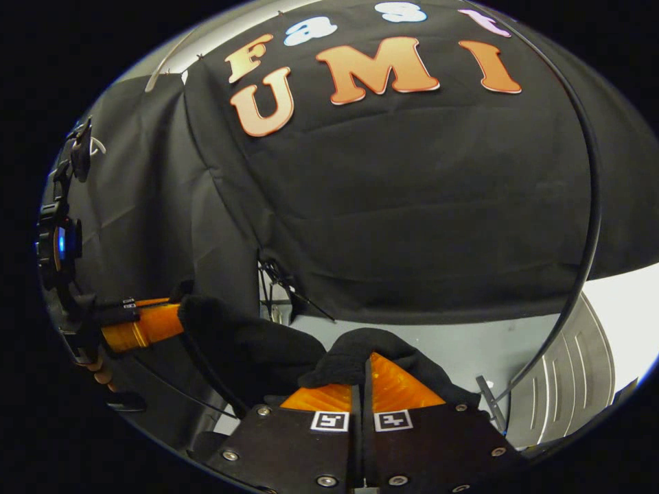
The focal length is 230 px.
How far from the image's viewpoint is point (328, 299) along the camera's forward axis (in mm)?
1113

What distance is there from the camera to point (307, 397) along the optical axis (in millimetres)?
90

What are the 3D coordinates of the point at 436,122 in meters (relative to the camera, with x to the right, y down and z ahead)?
(0.331, -0.468, 0.542)

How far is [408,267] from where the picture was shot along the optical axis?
0.87 meters

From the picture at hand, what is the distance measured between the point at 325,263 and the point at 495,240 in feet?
2.44

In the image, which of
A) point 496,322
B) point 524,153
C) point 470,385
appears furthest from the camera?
point 496,322

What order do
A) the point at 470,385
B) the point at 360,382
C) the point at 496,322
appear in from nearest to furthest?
1. the point at 360,382
2. the point at 470,385
3. the point at 496,322

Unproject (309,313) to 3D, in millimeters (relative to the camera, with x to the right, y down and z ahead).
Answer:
(-118, 425, 1195)

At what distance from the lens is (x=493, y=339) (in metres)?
0.75

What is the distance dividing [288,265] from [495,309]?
3.560 ft

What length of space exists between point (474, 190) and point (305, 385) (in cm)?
79.5

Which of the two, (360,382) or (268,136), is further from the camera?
(268,136)

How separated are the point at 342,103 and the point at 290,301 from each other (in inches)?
43.55

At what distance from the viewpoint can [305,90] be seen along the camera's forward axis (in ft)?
2.00

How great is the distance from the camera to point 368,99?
1.875 feet

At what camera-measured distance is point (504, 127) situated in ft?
1.48

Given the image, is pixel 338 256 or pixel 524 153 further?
pixel 338 256

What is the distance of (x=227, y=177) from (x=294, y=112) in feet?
1.52

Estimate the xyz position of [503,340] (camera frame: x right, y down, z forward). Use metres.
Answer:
(0.819, 0.516, 0.712)

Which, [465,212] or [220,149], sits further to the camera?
[220,149]

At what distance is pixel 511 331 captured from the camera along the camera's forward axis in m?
0.73

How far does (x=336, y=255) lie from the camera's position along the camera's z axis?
0.95 m

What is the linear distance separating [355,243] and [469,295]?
603 millimetres
